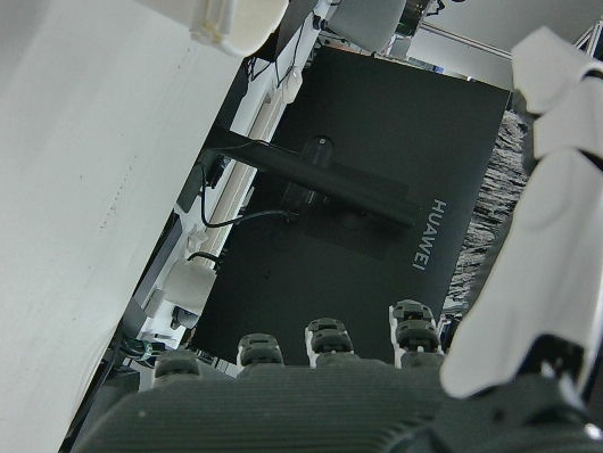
For the spot at pixel 239,16 and the spot at pixel 526,330, how much farther from the camera is the first? Answer in cm. No need to be exact.
=> about 12 centimetres
For the spot at pixel 263,74 and the spot at pixel 329,303, how much farther from the camera is the first? Answer in cm. No need to be exact.
=> about 24 centimetres
For the spot at pixel 225,199 and the spot at pixel 448,230, how much farther from the camera is the first? Answer in cm. No need to be exact.
=> about 26 centimetres
Judge whether the spot at pixel 166,47 lies more than 16 centimetres away from the camera. Write 1 for yes and 0 for no.
=> 1
How far are the spot at pixel 329,303 and the spot at pixel 225,199 from each other? Answer in cm. No need to be exact.
=> about 36 centimetres
